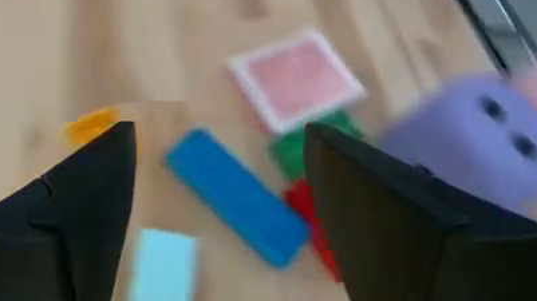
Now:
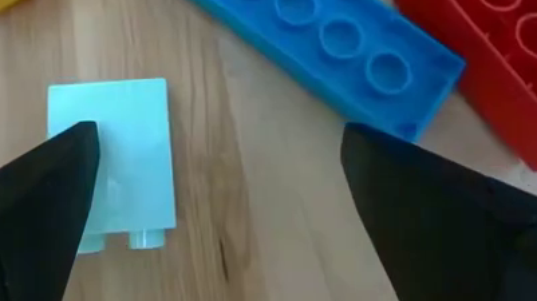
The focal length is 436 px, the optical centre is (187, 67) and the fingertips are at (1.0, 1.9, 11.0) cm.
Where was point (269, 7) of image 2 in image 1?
[228, 195]
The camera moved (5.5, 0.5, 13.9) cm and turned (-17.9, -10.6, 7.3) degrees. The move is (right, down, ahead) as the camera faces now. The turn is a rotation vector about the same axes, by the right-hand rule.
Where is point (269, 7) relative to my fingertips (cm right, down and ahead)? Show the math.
In image 1: (228, 195)
Lens distortion: small
With the camera's turn undone = (228, 195) rotated by (17.9, 10.6, -7.3) degrees = (316, 46)
Shift in x = 316 - 269 = 47 px
Pixels from centre = 316 - 187 = 129 px
Depth = (focal length * move right - pixels from centre * move ahead) / shift = (436 * 5.5 - 129 * 13.9) / 47 = (2398 - 1793.1) / 47 = 604.9 / 47 = 12.9 cm
Right of the camera = (x - centre x) * depth / focal length = (269 - 187) * 12.9 / 436 = 2.4 cm
Down from the camera = (y - centre y) * depth / focal length = (7 - 67) * 12.9 / 436 = -1.8 cm
Offset = (right, down, depth) - fingertips = (2.4, -1.8, 12.9) - (1.0, 1.9, 11.0) = (1.4, -3.7, 1.9) cm
Between the fingers? no
